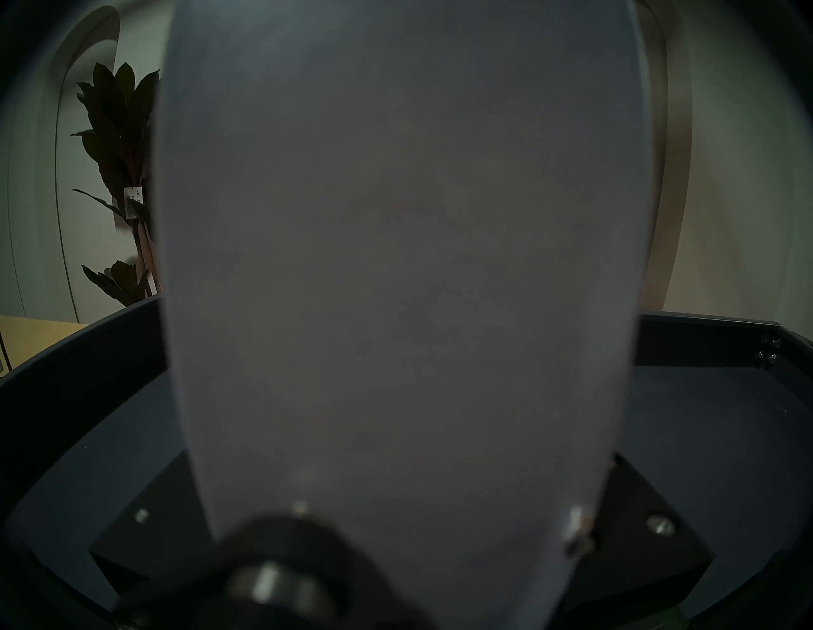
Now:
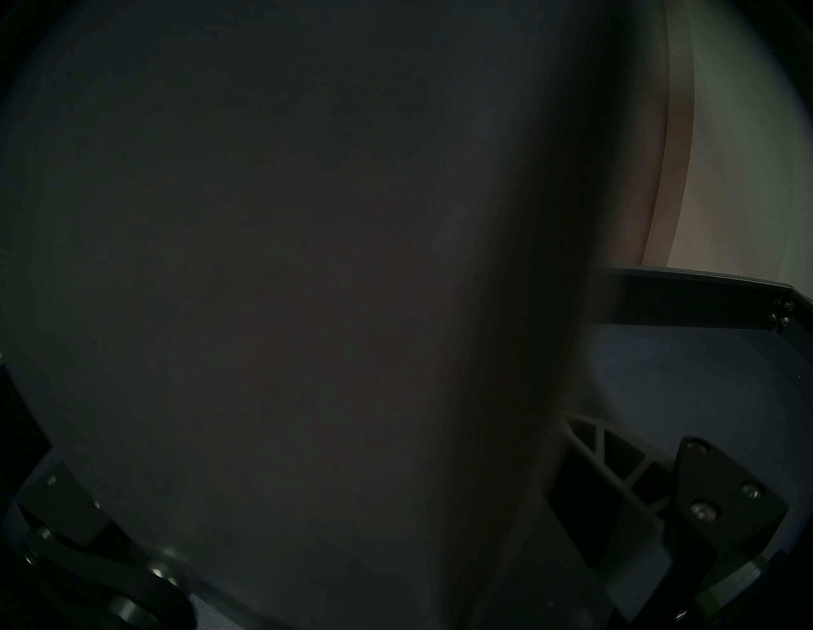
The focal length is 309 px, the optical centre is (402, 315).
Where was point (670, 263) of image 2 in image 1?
[665, 307]
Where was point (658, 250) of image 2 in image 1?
[654, 295]
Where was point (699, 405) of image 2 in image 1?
[679, 442]
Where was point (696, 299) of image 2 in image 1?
[681, 340]
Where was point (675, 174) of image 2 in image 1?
[671, 215]
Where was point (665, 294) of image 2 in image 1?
[649, 335]
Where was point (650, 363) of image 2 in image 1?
[633, 401]
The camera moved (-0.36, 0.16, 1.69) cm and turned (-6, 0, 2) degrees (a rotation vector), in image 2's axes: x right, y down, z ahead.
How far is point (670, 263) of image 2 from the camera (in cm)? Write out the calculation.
In image 1: (665, 307)
Lens distortion: too large to triangulate
Depth ≈ 119.7 cm
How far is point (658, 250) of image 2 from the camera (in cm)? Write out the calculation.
In image 1: (654, 295)
Lens distortion: too large to triangulate
Depth ≈ 125.8 cm
